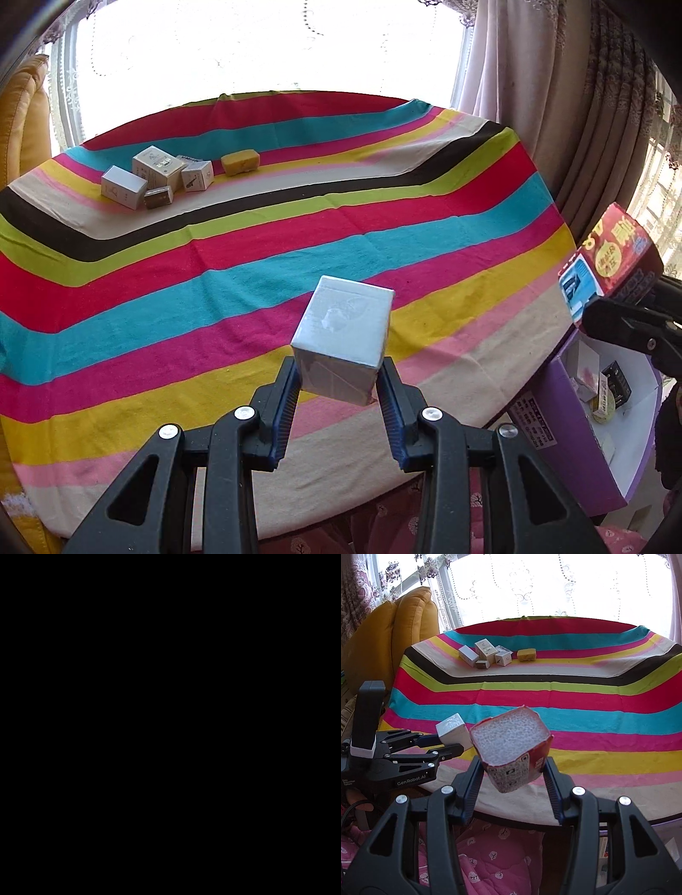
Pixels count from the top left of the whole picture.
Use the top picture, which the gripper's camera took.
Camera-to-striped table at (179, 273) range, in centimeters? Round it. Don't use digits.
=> Twenty-four centimetres
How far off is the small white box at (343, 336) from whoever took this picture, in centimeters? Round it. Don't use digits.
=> Nine centimetres
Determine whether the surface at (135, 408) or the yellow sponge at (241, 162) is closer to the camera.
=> The surface at (135, 408)
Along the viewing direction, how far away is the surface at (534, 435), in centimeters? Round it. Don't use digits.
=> Twenty-one centimetres
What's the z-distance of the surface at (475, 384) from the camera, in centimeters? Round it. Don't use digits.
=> Eighteen centimetres
